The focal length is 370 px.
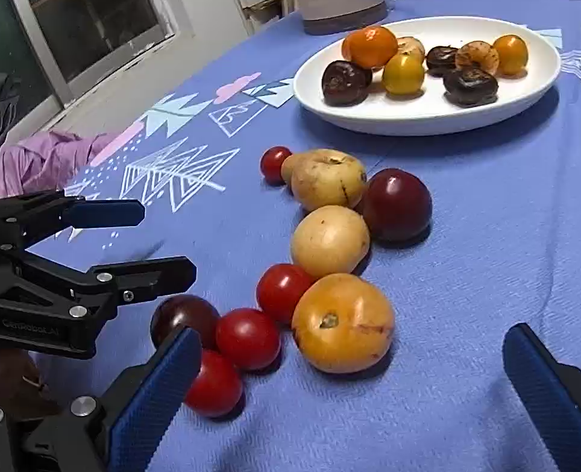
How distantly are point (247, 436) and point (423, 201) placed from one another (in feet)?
0.489

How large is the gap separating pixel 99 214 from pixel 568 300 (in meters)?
0.285

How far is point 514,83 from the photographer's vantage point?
0.888 ft

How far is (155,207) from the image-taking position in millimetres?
329

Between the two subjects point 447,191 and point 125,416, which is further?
point 447,191

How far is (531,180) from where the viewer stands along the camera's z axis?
7.88 inches

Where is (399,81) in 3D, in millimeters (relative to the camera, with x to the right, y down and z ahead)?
(91, -134, 291)

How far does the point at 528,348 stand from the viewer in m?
0.086

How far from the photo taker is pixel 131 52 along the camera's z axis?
1309 mm

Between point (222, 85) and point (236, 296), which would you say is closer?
point (236, 296)

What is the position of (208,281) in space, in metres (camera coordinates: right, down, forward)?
(-0.054, 0.029, 0.238)

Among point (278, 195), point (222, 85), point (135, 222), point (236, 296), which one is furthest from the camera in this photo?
point (222, 85)

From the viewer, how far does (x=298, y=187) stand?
22.6 cm

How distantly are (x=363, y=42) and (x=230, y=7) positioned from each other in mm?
1493

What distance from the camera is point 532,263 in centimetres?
16.2

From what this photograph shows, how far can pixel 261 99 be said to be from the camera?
42.5 centimetres

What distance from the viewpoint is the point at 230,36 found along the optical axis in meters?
1.513

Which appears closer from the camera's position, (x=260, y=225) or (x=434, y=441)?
(x=434, y=441)

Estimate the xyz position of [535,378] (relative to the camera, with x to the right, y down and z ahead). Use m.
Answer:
(0.064, 0.040, 0.079)

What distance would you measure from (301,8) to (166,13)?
1.104 meters

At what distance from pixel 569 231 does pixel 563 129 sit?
0.373ft

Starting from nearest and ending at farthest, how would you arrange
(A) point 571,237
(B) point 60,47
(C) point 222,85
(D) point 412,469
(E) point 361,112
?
(D) point 412,469 → (A) point 571,237 → (E) point 361,112 → (C) point 222,85 → (B) point 60,47

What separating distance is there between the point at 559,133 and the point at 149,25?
1630 mm
